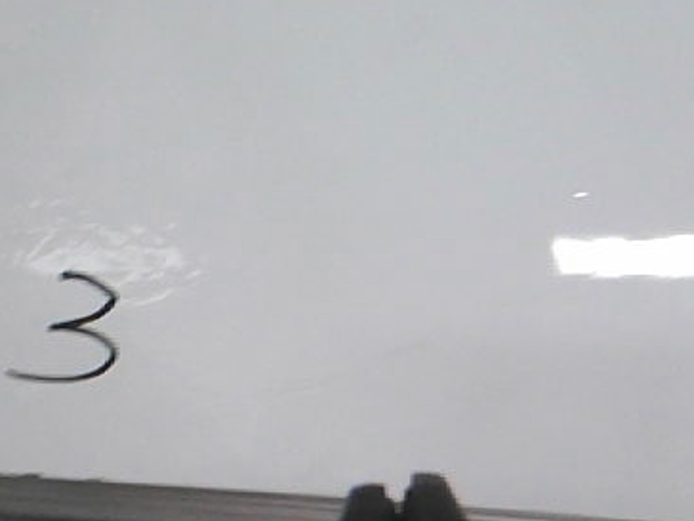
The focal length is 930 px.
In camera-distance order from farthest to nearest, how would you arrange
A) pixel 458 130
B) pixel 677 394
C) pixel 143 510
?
pixel 143 510 → pixel 458 130 → pixel 677 394

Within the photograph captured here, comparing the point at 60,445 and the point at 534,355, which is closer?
the point at 534,355

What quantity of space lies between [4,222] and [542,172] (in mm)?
256

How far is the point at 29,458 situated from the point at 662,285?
30.0 cm

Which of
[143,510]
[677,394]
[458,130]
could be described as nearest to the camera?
[677,394]

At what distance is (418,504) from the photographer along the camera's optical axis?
0.10 meters

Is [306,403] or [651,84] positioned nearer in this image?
[651,84]

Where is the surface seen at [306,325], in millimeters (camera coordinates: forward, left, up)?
(408, 18, -28)

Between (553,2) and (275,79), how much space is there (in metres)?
0.12

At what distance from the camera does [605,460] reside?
1.203ft

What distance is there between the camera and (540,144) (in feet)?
1.24

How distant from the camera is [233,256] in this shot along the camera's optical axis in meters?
0.42

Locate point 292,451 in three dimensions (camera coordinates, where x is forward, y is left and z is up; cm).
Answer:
(40.9, 2.4, -8.4)

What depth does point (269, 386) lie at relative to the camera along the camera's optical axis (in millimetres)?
413

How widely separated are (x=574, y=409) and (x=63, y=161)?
260mm

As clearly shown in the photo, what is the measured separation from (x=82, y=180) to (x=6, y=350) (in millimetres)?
89

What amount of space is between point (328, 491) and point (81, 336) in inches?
5.45

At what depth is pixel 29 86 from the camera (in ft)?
1.50

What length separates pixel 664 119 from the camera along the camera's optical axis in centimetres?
36.4

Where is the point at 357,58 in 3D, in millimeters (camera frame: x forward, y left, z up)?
(405, -5, 87)

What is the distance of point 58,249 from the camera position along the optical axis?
449mm

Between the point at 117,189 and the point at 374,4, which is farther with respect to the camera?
the point at 117,189

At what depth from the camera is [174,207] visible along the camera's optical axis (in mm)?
430
